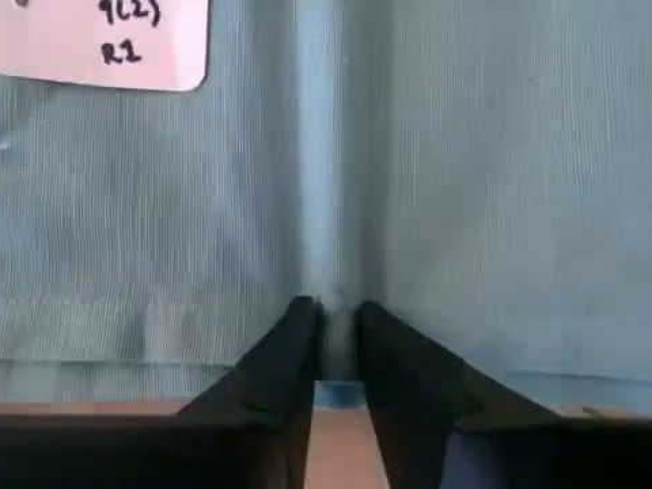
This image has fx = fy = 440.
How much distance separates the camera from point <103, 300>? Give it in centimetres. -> about 10.7cm
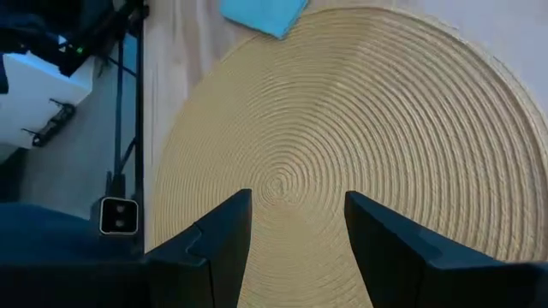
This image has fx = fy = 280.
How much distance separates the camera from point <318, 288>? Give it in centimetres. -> about 20.8cm
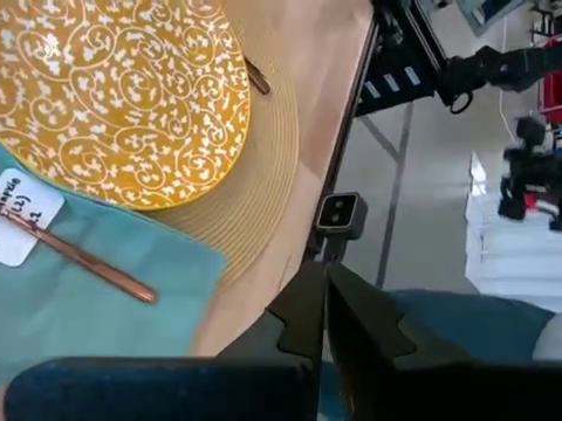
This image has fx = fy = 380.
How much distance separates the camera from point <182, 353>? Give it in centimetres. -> about 29.8cm
